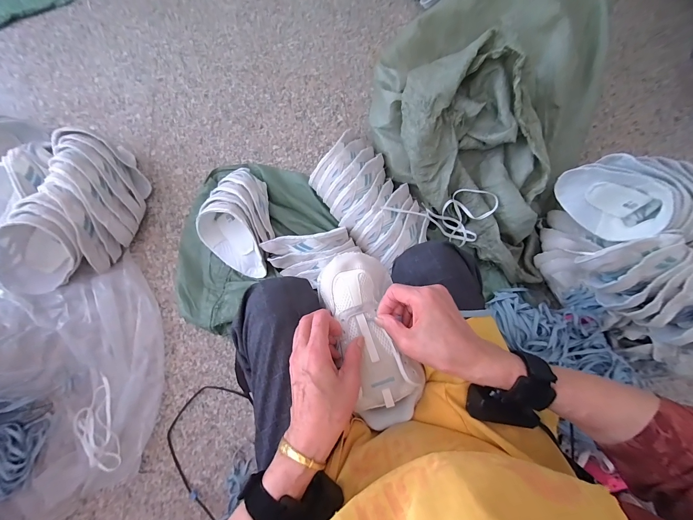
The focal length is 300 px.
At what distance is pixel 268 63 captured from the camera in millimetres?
1006

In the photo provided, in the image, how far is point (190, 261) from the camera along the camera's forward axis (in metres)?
0.81

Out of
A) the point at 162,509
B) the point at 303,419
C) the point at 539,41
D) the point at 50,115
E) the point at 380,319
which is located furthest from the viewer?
the point at 50,115

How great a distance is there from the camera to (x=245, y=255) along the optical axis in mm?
809

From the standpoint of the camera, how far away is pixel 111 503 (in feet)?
2.20

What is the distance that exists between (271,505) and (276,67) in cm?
115.1

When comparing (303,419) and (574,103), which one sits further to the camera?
(574,103)

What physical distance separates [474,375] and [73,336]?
2.944 feet

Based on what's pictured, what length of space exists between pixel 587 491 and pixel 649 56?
1.48 metres

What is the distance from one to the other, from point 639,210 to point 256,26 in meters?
1.28

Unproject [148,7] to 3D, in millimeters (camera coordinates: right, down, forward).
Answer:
(-699, -890, 1055)

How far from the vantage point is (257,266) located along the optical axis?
811 millimetres

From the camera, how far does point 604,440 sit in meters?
0.28

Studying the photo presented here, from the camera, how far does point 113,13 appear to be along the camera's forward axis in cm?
104.1

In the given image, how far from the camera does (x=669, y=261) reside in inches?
23.98

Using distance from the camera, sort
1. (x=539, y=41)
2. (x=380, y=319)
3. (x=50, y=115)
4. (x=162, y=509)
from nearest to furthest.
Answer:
(x=380, y=319) → (x=162, y=509) → (x=539, y=41) → (x=50, y=115)

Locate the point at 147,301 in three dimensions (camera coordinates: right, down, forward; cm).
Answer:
(-51.0, 10.5, 76.5)

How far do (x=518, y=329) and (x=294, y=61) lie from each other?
105.9cm

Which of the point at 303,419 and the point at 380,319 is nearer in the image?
the point at 303,419

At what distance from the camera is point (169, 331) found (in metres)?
0.78

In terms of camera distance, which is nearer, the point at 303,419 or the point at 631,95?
the point at 303,419

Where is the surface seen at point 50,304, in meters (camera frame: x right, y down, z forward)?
(-0.738, 0.111, 0.745)

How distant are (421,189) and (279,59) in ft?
2.27
